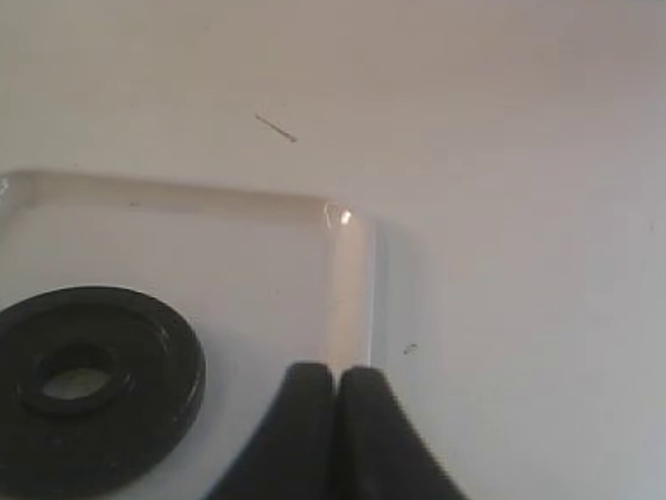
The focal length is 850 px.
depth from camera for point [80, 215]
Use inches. The camera is 17.0 in from point [80, 215].
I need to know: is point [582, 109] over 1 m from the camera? no
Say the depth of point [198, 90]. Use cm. It's roughly 53.9 cm from the lens.
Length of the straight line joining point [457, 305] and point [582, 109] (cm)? Looks like 21.2 cm.
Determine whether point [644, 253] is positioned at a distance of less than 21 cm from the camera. no
